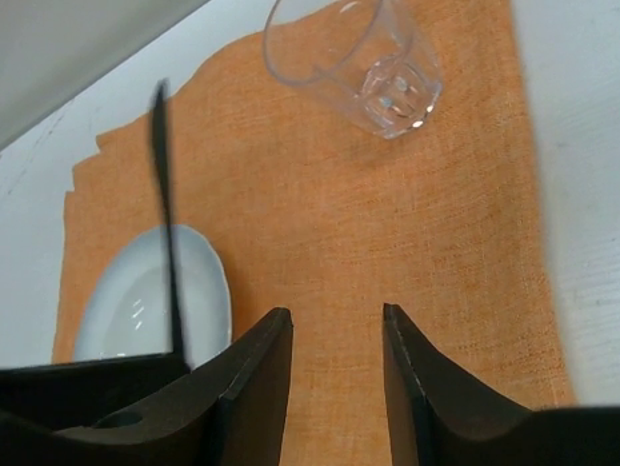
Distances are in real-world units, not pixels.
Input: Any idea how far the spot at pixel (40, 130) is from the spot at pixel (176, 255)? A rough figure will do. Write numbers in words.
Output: Forty-three centimetres
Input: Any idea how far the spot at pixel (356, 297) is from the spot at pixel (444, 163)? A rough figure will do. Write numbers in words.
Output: Ten centimetres
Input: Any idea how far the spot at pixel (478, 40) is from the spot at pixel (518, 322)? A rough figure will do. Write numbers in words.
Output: Seventeen centimetres
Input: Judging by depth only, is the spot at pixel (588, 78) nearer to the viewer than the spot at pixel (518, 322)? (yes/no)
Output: No
